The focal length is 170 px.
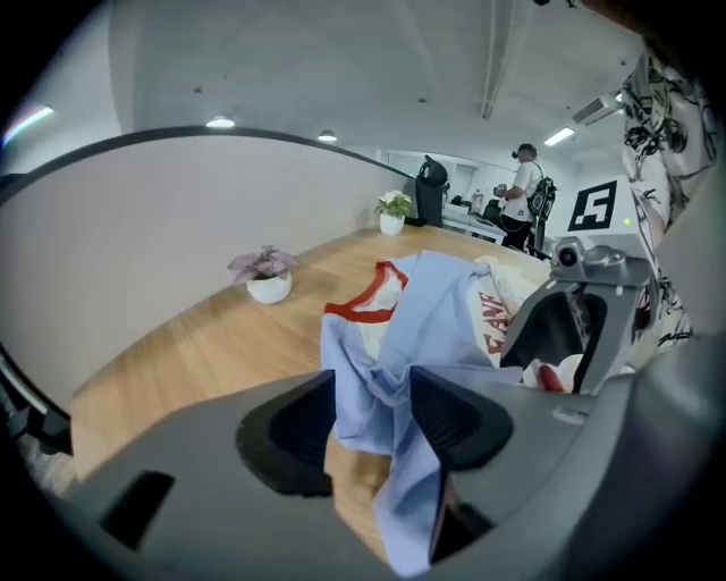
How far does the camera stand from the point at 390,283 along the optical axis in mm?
294

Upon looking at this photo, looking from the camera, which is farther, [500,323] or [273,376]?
[500,323]

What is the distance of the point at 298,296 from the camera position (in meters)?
0.249

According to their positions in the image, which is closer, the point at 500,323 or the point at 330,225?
the point at 500,323

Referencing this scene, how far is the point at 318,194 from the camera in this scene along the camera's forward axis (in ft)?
1.208

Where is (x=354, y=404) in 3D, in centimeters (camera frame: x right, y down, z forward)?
(-1.1, 9.3, 11.9)

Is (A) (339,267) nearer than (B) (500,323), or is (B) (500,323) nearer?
(B) (500,323)

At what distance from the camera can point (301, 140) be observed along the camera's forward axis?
0.871 ft

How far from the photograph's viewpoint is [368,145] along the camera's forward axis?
178.08 inches

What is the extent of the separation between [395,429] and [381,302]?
162 mm

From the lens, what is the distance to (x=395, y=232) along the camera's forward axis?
1.948ft

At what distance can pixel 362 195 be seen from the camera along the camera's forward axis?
54.1cm

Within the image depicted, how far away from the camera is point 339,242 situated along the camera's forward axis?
474 millimetres

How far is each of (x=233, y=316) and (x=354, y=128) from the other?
6526mm

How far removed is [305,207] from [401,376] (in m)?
0.371

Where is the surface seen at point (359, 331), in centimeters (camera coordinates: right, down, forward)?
(-1.0, 5.0, 18.6)

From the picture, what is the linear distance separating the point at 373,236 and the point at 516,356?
505 mm

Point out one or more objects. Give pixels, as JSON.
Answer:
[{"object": "person", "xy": [526, 192]}, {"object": "curved pale wall", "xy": [170, 226]}]
